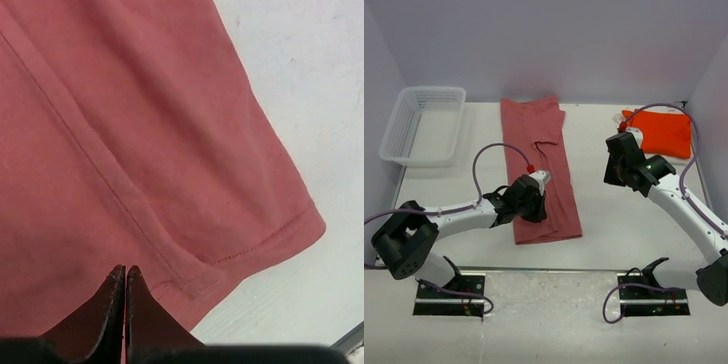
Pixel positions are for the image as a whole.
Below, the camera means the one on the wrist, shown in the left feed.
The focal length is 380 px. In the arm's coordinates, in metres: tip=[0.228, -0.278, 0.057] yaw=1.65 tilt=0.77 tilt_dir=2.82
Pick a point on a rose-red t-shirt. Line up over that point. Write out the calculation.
Rose-red t-shirt: at (22, 142)
Going straight down, the gripper lands at: (98, 270)
Error right in the picture ≈ -0.032 m
Error up in the picture ≈ 0.060 m
Picture right, in the arm's axes = (cos(yaw), sin(yaw)) = (cos(1.65), sin(1.65)) = (-0.079, 0.997)
Picture up, in the arm's axes = (-sin(yaw), cos(yaw)) = (-0.997, -0.079)
Move = error right × picture right + error up × picture up = -0.032 × (-0.079, 0.997) + 0.060 × (-0.997, -0.079) = (-0.057, -0.037) m
New position = tip + move = (0.228, -0.278) + (-0.057, -0.037) = (0.171, -0.315) m
Distance to move = √((-0.057)² + (-0.037)²) = 0.068 m
Lined up before moving (within 0.02 m)? 0.068 ≥ 0.02, so no
